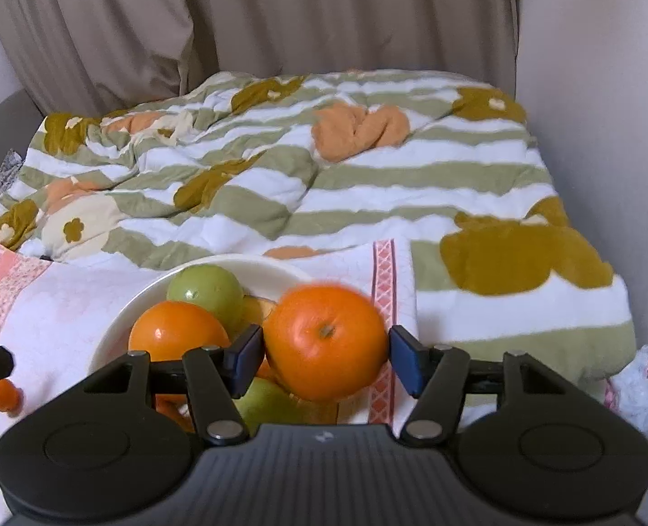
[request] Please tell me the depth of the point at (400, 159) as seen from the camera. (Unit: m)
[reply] ~0.652 metres
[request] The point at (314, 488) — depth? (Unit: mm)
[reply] ~44 millimetres
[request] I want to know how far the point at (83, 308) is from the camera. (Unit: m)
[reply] ~0.283 metres
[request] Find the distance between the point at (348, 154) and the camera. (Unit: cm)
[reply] ~68.7 centimetres
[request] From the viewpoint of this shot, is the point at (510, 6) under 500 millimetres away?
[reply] nope
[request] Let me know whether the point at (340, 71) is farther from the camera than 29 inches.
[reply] yep
